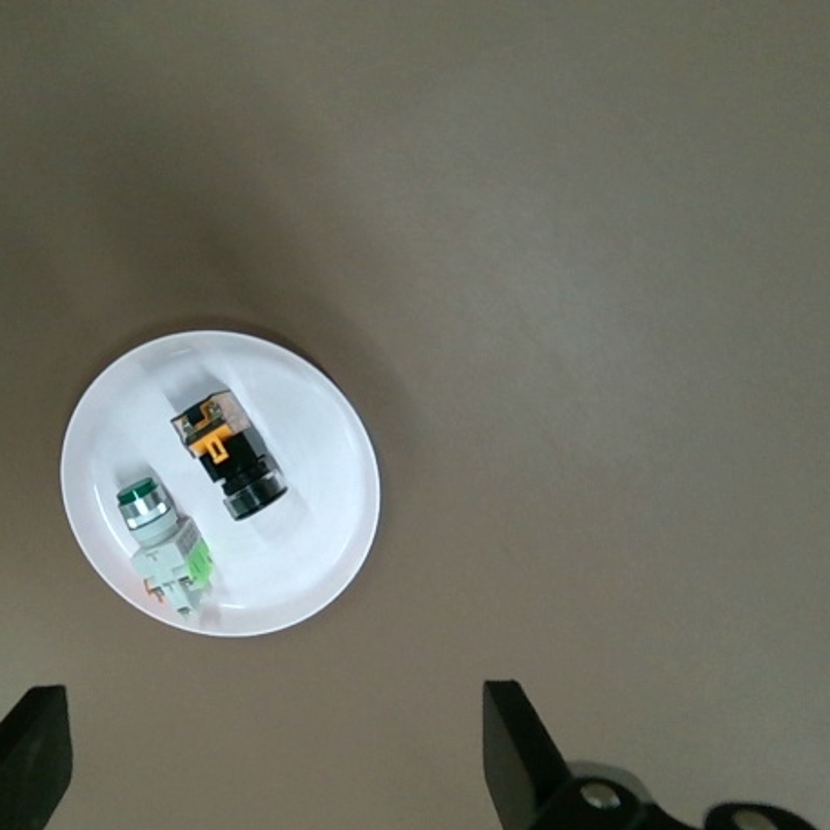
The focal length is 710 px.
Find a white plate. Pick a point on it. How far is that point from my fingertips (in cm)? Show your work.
Where the fingertips would meet: pixel (276, 694), depth: about 16.4 cm
White plate: pixel (287, 558), depth: about 41.8 cm
Forward = object depth - fingertip depth = 41.8 - 16.4 = 25.4 cm
Right of the fingertips: about -1.0 cm
Down from the fingertips: about 1.1 cm
Distance = sqrt(forward^2 + right^2 + down^2) = sqrt(25.4^2 + (-1.0)^2 + 1.1^2) = 25.4 cm
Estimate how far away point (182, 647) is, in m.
0.448
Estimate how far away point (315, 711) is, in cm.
45.2
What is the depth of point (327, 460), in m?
0.397
